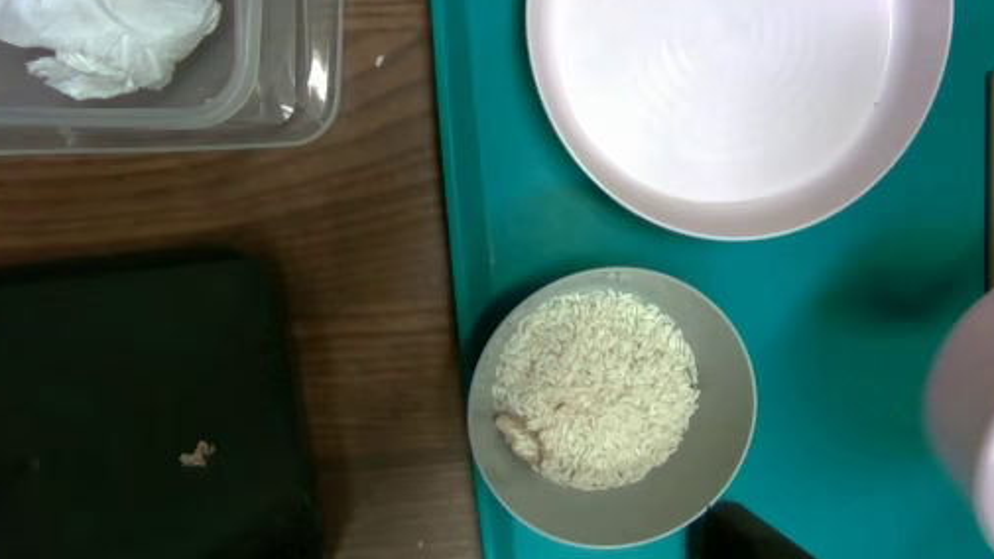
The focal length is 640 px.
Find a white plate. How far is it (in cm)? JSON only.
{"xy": [737, 62], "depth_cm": 28.9}
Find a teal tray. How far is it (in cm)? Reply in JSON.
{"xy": [841, 296], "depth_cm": 31.3}
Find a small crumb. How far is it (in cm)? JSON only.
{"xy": [193, 457], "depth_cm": 29.4}
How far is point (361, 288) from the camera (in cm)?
29.4
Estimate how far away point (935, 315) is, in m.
0.319
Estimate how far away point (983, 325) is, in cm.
22.6
